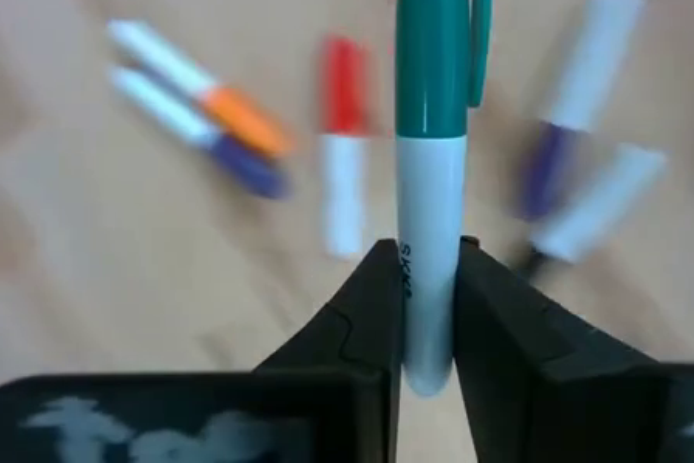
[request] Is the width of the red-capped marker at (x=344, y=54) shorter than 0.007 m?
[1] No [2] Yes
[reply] [1] No
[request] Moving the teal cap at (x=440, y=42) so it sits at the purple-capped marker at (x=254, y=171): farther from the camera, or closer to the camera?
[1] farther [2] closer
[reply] [1] farther
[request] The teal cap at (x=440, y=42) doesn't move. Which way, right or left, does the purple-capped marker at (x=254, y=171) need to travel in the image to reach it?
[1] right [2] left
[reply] [1] right
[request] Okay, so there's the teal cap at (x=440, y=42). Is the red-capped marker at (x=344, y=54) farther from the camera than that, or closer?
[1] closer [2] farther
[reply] [2] farther
